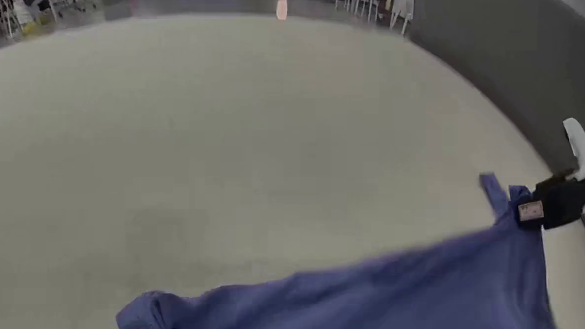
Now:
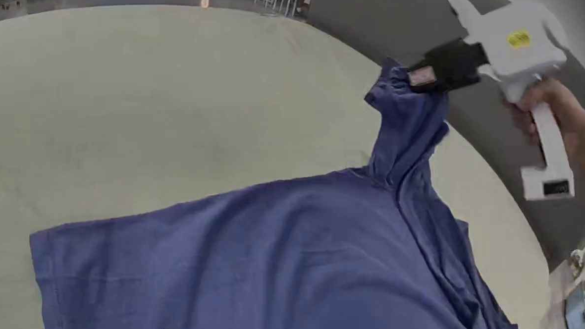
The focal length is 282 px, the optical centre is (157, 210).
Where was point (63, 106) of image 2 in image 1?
[174, 168]
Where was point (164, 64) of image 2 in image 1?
[289, 105]
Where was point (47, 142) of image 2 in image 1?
[159, 231]
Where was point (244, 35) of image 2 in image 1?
[359, 62]
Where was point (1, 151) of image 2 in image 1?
[95, 237]
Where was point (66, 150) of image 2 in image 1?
[187, 250]
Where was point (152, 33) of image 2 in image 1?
[261, 55]
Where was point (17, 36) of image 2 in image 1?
[100, 50]
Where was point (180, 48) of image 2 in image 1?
[299, 79]
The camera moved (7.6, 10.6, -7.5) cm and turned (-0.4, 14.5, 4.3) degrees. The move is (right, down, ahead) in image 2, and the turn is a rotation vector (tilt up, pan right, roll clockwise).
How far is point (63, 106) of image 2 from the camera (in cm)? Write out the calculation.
In image 1: (174, 168)
Lens distortion: too large to triangulate
Depth by eye ≈ 38.9 cm
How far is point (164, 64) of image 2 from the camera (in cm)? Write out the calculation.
In image 1: (289, 105)
Lens distortion: too large to triangulate
Depth by eye ≈ 50.5 cm
